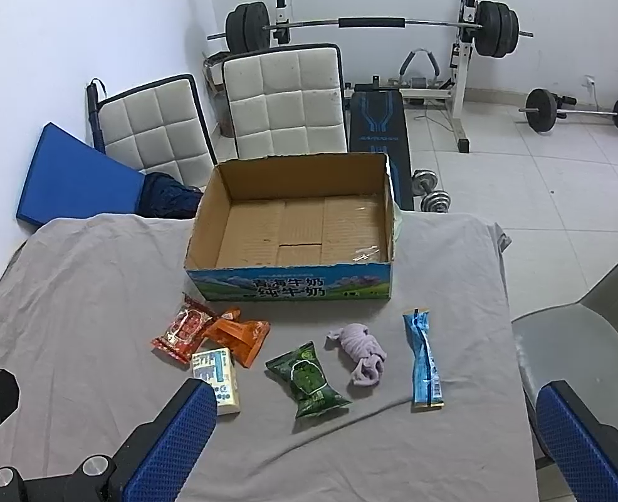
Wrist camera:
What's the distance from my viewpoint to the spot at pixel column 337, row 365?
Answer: approximately 0.57 m
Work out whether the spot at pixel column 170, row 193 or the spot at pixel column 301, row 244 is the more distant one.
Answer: the spot at pixel column 170, row 193
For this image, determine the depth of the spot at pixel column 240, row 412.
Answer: approximately 0.54 m
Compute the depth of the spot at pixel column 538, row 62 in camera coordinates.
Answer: approximately 1.92 m
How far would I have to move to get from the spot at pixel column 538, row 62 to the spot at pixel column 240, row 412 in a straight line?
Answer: approximately 2.50 m
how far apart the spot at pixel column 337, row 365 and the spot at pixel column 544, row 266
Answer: approximately 1.27 m
